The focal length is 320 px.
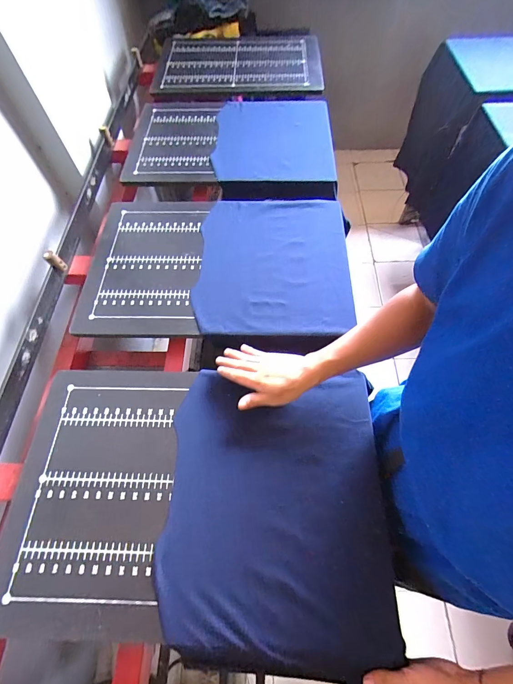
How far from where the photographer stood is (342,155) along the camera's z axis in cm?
228.2

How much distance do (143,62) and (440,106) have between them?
127.0 centimetres

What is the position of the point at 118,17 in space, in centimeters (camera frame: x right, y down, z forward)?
(-44.9, -105.5, 103.4)

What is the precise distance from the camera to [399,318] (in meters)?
0.500

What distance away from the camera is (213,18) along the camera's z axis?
1290 mm

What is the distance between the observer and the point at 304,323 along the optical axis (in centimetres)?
66.2

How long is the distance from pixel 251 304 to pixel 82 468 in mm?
438

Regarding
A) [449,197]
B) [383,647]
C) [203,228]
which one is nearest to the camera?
[383,647]

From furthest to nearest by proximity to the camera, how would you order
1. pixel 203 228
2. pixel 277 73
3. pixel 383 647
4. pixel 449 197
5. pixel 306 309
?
pixel 449 197 → pixel 277 73 → pixel 203 228 → pixel 306 309 → pixel 383 647

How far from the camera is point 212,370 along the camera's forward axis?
2.041 ft

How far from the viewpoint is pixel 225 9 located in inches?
49.65

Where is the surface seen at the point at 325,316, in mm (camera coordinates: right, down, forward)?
(145, -54, 670)

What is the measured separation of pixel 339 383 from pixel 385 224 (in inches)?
76.43

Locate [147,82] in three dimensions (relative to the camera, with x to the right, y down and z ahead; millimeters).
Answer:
(-409, -968, 1189)

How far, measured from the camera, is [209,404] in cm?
58.1

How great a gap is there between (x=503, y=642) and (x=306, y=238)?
34.21 inches

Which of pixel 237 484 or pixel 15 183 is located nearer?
pixel 237 484

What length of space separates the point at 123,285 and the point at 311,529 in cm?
61.3

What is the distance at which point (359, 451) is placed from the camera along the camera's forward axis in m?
0.534

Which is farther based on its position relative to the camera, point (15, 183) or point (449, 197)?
point (449, 197)

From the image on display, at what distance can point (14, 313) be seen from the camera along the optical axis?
0.800 meters

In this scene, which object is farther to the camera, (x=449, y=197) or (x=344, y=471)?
(x=449, y=197)

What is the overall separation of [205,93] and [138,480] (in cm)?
131.0
